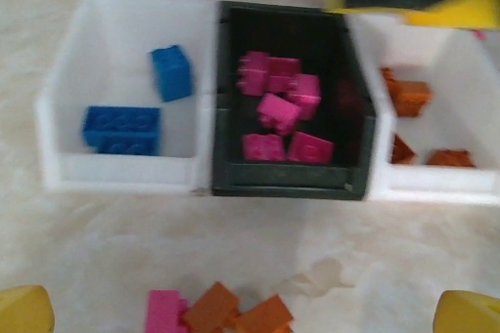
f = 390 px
Scanning this photo from top to bottom, which of the orange lego at (264, 323) or the blue brick at (171, 64) do you reach last? the orange lego
Does the blue brick at (171, 64) come before or after the image centre in a left-to-right scan? before
To keep a tool well away from the blue brick at (171, 64), on which side of the orange lego at (264, 323) should it wait, left or right in the image? right
First claim: the orange lego at (264, 323) is nearer the camera than the blue brick at (171, 64). Second claim: the blue brick at (171, 64) is nearer the camera than the orange lego at (264, 323). Which is true, the second claim or the first claim? the first claim
If the robot kept only the right half of the image, would the part of the white container at (474, 113) still be visible? yes
